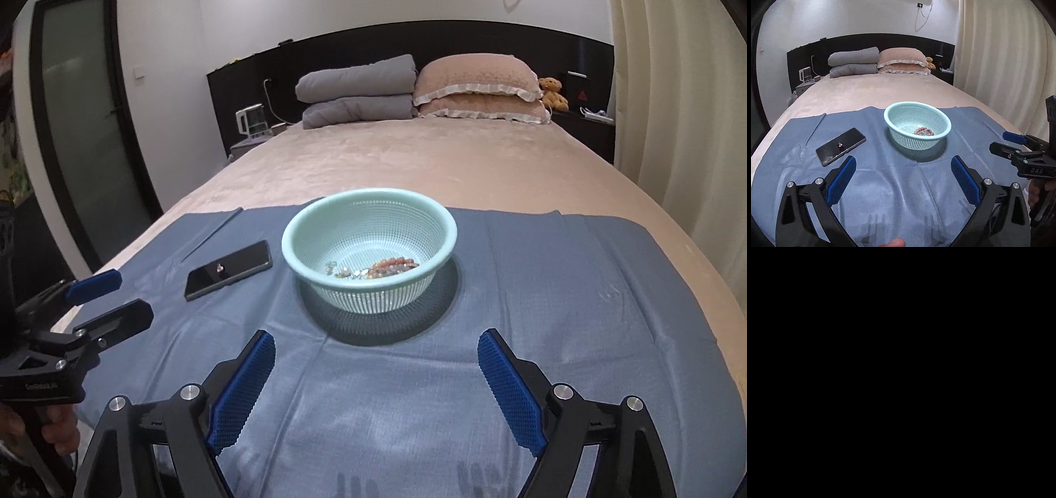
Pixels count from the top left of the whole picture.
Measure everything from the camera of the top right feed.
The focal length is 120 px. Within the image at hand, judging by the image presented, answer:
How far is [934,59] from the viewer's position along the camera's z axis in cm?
173.3

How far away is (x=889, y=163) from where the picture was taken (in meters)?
0.293

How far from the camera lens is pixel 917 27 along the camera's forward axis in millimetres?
1436

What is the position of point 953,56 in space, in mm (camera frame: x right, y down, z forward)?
(906, -1232, 1758)

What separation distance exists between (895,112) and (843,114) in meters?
0.240

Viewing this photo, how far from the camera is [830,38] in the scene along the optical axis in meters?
1.167

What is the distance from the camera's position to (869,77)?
1.080 metres

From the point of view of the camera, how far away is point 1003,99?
0.907 metres

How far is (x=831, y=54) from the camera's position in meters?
1.296

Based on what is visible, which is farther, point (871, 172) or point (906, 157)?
point (906, 157)

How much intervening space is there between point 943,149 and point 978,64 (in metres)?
1.452

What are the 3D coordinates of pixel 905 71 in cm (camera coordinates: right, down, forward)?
(3.1, -67.6, 141.0)

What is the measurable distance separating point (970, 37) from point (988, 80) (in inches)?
27.50

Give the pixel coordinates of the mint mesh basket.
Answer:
(947,124)

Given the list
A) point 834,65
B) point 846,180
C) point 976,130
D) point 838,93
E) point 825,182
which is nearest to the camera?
point 825,182

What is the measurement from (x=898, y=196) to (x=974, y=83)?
1.624 metres

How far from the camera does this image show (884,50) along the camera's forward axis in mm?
1370
